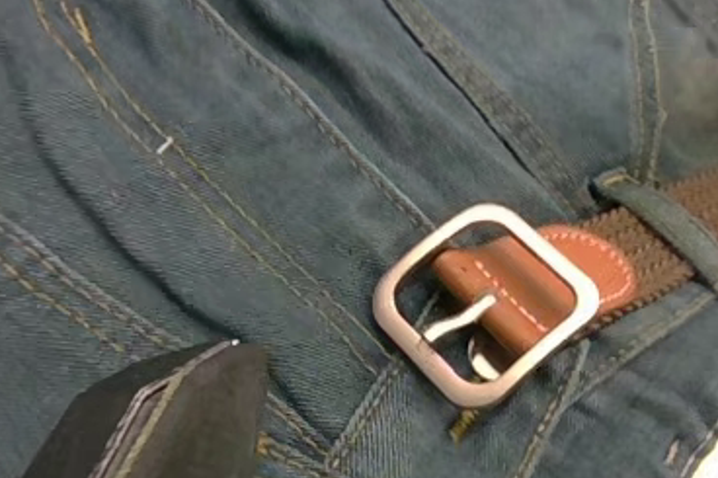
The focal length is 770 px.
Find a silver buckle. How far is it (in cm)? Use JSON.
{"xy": [416, 344], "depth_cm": 17.0}
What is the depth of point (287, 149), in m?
0.187
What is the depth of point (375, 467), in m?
0.154
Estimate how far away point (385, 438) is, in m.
0.159
